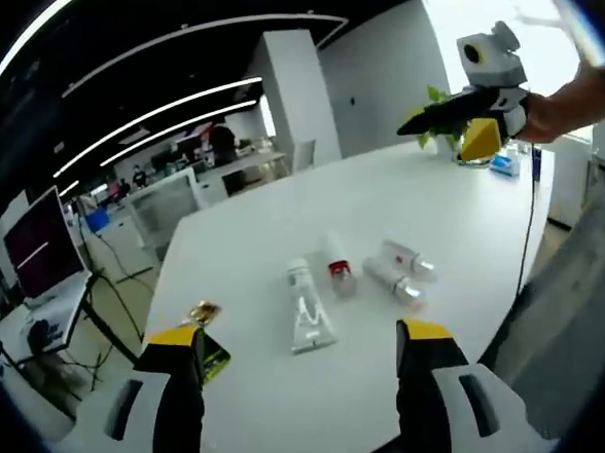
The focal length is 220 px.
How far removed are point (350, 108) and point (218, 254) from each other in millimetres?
3455

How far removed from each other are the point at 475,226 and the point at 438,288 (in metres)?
0.226

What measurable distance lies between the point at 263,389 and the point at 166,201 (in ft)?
3.640

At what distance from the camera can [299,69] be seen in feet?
7.923

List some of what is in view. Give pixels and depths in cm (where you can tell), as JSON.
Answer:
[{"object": "green packet", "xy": [211, 355], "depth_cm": 26.7}, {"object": "red band", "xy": [336, 268]}, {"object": "white table", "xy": [452, 216], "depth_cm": 44.8}, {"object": "white tube", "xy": [305, 310], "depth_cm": 31.2}, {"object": "small gold packet", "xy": [202, 313], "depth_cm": 35.9}, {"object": "potted plant", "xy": [432, 92], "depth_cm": 83.1}]

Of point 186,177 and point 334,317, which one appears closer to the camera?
point 334,317

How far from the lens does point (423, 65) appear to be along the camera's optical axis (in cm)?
175.1

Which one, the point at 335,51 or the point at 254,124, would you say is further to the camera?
the point at 254,124

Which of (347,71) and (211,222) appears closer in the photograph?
(211,222)

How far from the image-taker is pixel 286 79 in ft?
7.925

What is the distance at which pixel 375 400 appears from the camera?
172 mm

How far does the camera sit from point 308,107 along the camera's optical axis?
8.753 ft

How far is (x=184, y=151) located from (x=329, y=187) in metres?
4.612

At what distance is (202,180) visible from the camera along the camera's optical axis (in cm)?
228.1

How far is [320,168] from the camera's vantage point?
3.912ft

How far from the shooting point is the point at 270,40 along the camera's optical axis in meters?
2.114

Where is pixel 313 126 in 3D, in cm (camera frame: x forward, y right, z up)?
(279.4, 15.0, 137.6)

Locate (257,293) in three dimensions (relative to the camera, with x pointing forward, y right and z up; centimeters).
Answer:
(38.9, -8.3, -12.5)
